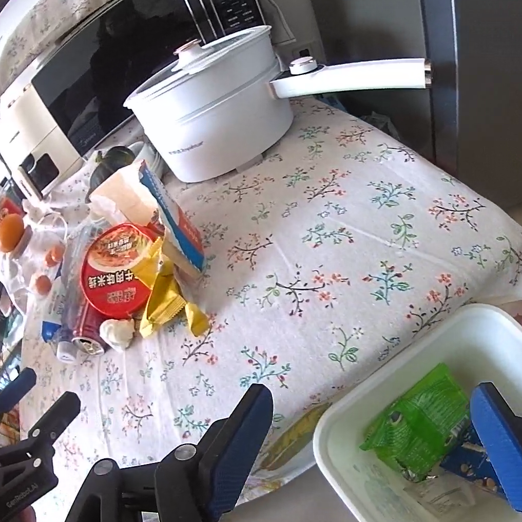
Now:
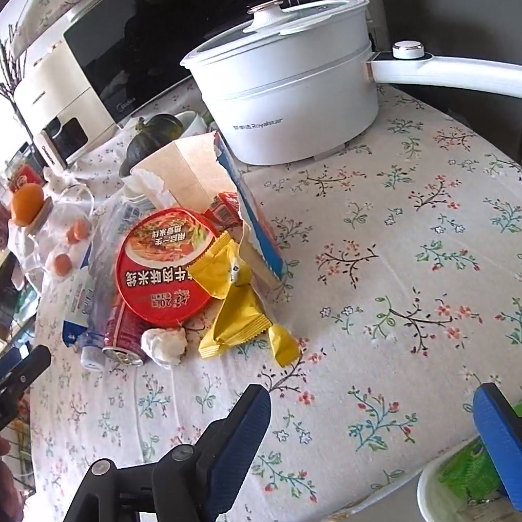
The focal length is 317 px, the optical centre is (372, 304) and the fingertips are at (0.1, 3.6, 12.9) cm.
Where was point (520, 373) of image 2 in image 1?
[383, 325]
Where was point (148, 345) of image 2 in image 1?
[104, 331]
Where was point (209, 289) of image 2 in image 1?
[148, 284]
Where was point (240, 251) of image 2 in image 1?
[163, 249]
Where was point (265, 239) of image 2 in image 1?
[185, 240]
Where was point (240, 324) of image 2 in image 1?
[164, 304]
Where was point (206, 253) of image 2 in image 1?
[145, 256]
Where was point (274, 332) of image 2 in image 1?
[188, 309]
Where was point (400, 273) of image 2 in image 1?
[287, 254]
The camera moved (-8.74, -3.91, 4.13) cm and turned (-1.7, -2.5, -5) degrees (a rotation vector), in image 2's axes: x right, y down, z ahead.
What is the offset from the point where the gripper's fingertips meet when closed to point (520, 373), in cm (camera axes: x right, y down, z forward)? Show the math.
Same point in image 1: (383, 325)
Lens distortion: too large to triangulate
Depth by eye ≈ 20.3 cm
Right of the camera ≈ 10.5 cm
Down from the camera ≈ 4.9 cm
From the fingertips = (right, down, depth) - fingertips = (10.5, 4.9, 20.3) - (0.1, 3.6, 12.9) = (10.4, 1.3, 7.4) cm
Between the fingers? no
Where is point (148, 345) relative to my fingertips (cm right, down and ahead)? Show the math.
Same point in image 1: (104, 331)
Lens distortion: too large to triangulate
Depth by eye ≈ 22.5 cm
Right of the camera ≈ -19.6 cm
Down from the camera ≈ 3.6 cm
From the fingertips = (right, down, depth) - fingertips = (-19.6, 3.6, 22.5) - (0.1, 3.6, 12.9) = (-19.7, 0.0, 9.6) cm
Between the fingers? no
